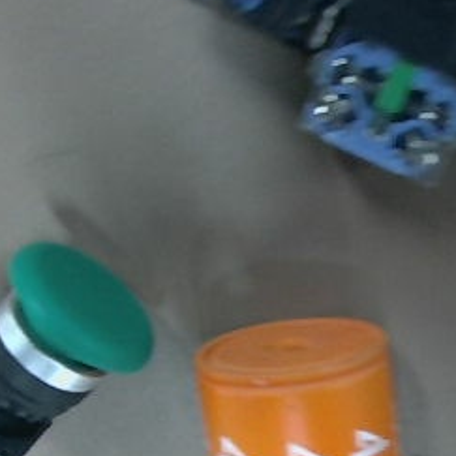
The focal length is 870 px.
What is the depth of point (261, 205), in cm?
22.3
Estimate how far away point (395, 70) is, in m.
0.185
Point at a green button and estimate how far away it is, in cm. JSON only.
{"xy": [83, 314], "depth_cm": 19.4}
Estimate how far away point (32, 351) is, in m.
0.191
